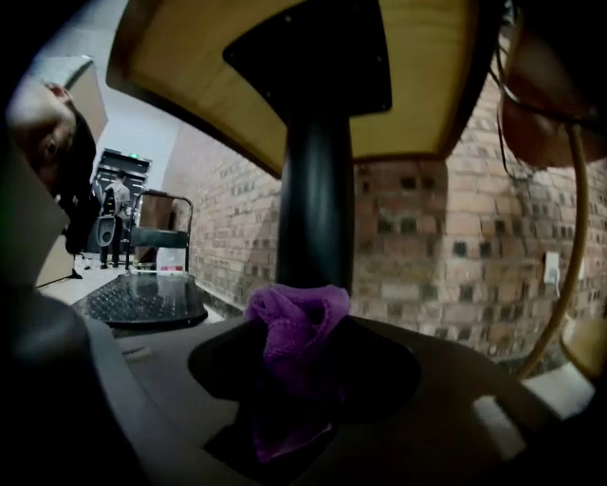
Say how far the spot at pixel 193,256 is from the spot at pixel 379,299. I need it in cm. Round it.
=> 138
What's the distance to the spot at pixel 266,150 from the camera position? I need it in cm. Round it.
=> 38
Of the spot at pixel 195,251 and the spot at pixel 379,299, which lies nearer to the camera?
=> spot at pixel 379,299
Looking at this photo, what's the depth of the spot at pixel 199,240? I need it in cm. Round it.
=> 100
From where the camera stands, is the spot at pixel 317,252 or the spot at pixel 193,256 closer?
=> spot at pixel 317,252
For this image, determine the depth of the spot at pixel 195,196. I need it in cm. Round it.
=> 113
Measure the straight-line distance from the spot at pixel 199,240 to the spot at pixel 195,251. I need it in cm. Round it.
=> 12
